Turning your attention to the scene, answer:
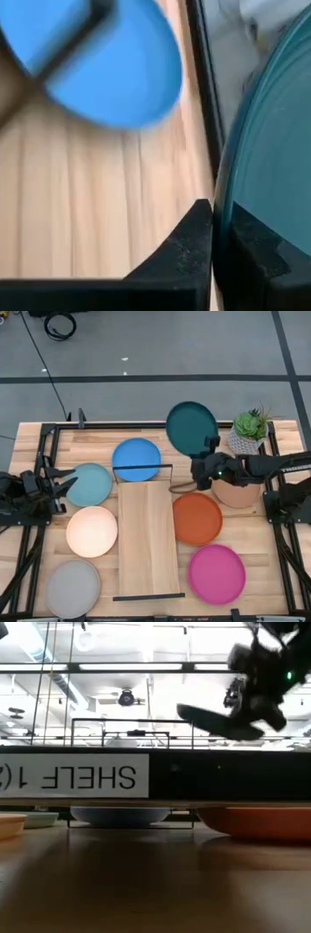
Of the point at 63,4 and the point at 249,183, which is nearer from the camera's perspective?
the point at 249,183

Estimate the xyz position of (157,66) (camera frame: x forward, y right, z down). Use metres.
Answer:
(0.372, 0.003, -0.103)

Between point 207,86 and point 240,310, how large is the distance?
1.198 feet

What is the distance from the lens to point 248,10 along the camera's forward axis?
87.98 inches

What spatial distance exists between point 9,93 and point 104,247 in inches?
5.67

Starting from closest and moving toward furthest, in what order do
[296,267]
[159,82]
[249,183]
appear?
[296,267]
[249,183]
[159,82]

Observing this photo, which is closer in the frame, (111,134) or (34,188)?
(34,188)

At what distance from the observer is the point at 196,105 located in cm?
40.5

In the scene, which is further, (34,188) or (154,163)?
(154,163)

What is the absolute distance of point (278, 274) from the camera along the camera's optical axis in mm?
58

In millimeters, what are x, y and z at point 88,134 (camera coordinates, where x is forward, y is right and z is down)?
(293, -58, -19)

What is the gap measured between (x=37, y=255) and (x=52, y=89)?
0.126m

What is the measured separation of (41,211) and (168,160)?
5.74 inches

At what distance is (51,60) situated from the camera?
0.129 m

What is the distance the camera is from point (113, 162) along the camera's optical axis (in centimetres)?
30.1

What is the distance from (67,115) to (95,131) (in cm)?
2.8

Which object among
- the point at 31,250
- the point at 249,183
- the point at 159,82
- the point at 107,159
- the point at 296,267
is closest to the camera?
the point at 296,267

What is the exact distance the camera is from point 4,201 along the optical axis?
0.234m

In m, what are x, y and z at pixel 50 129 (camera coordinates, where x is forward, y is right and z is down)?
(0.271, -0.085, -0.021)

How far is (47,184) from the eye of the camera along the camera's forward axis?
0.842 feet

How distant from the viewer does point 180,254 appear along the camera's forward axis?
0.067 meters

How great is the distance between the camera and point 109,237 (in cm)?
27.8

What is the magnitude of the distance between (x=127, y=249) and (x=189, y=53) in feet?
0.888
